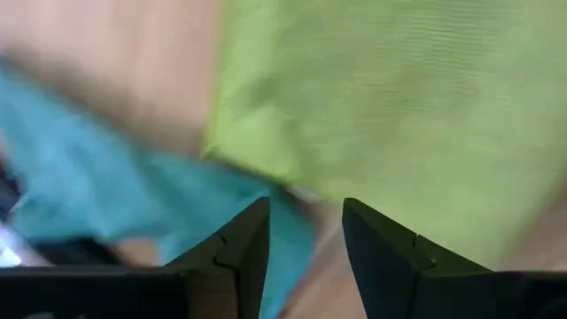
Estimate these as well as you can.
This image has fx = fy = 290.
> Looking at the fingertips, which is closer: the green towel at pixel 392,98 or the cloth at pixel 112,190?
The green towel.
